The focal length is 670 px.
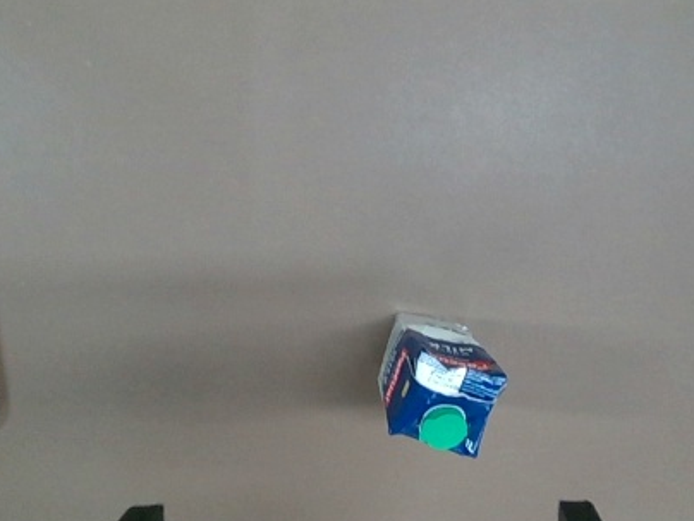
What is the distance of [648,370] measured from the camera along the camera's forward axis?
0.64 meters

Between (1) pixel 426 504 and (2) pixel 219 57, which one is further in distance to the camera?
(1) pixel 426 504

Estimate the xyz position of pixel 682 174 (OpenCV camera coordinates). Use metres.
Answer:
(0.325, -0.083, 0.617)

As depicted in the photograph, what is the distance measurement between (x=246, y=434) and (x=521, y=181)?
372 mm

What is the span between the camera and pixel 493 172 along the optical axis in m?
0.63

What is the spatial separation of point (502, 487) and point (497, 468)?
22mm

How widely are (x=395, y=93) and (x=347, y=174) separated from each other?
0.09 meters

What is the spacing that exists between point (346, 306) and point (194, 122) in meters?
0.23

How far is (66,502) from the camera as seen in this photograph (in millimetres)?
705

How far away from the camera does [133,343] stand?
67.8cm

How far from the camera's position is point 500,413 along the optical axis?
661mm

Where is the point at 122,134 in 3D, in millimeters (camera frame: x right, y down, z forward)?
(-211, -119, 653)

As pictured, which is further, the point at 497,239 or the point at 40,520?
the point at 40,520

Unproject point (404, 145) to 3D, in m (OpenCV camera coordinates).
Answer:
(0.056, -0.110, 0.634)

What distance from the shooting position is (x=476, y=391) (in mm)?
460

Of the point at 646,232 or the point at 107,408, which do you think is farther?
the point at 107,408

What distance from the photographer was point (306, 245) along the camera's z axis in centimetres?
65.4

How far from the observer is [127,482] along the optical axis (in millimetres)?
698

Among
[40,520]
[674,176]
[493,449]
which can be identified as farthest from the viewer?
[40,520]

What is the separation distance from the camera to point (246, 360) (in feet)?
2.21

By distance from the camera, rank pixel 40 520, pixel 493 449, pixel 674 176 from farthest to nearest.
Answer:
pixel 40 520 → pixel 493 449 → pixel 674 176

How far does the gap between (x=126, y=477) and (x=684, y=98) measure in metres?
0.67

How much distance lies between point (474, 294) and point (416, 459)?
0.18 meters
